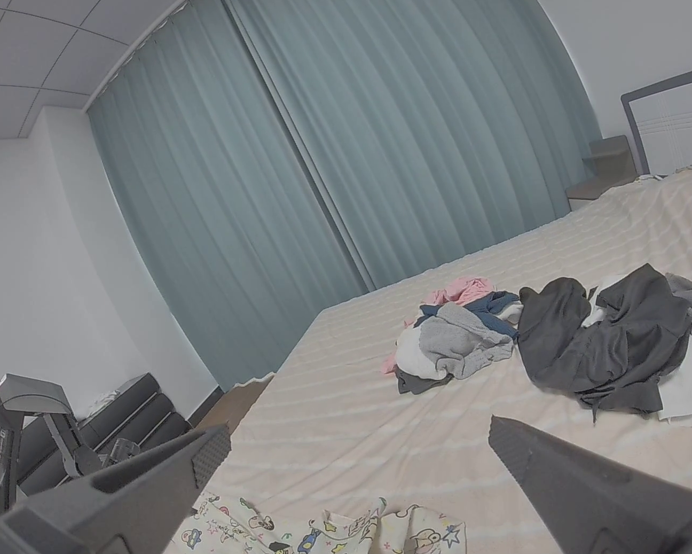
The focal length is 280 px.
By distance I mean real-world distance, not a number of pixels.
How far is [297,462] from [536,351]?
550mm

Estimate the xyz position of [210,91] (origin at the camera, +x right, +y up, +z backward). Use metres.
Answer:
(-0.902, 1.237, -1.538)

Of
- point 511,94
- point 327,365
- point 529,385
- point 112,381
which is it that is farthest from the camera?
point 112,381

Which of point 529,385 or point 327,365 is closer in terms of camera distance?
point 529,385

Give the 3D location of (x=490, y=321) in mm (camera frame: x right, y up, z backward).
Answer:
(319, -96, -562)

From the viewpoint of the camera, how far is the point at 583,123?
1.220 metres

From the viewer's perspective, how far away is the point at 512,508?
24.8 centimetres

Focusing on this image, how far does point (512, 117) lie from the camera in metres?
1.292

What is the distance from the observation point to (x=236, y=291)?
1964 millimetres

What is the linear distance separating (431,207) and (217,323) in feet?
5.851

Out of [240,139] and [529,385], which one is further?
[240,139]

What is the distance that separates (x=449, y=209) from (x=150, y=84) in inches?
91.84

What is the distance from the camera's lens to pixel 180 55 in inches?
58.08

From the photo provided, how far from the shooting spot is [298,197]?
1664mm

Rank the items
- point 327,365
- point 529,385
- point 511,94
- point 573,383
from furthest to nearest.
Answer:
point 511,94 → point 327,365 → point 529,385 → point 573,383

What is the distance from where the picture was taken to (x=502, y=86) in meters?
1.250

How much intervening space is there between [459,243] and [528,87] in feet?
3.367

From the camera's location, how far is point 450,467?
35.7cm

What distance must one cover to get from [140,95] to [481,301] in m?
2.600

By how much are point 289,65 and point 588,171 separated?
6.372ft

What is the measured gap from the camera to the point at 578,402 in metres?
0.331

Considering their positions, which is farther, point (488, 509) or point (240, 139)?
point (240, 139)

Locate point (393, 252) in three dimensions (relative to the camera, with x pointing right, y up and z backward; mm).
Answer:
(288, 148, -1647)
